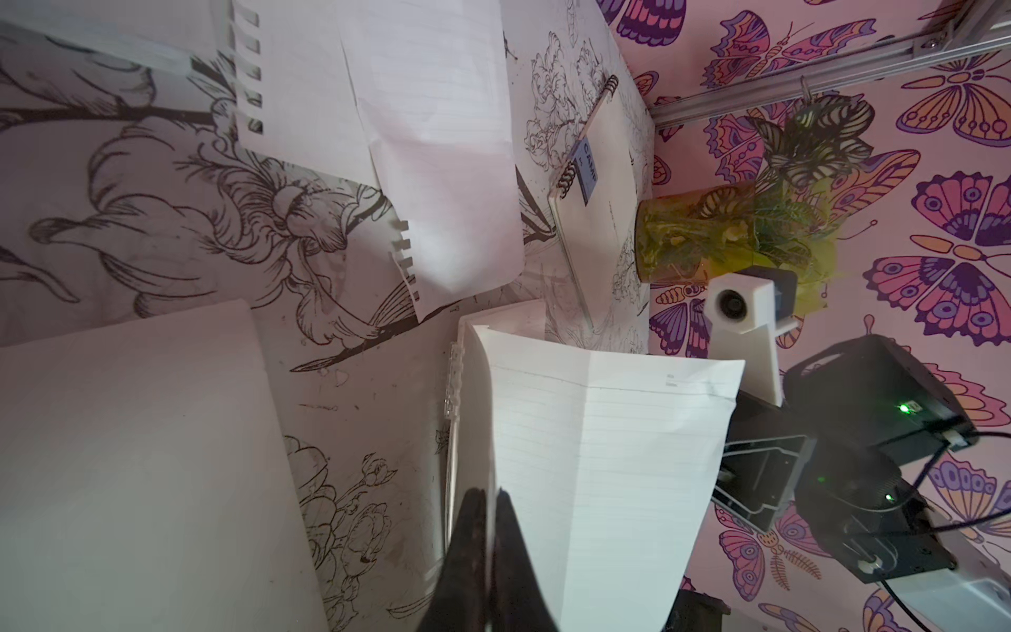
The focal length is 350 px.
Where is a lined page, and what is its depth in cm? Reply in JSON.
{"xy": [658, 402], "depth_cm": 18.4}
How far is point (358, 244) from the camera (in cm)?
17.3
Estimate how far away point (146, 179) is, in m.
0.112
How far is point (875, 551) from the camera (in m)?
0.252
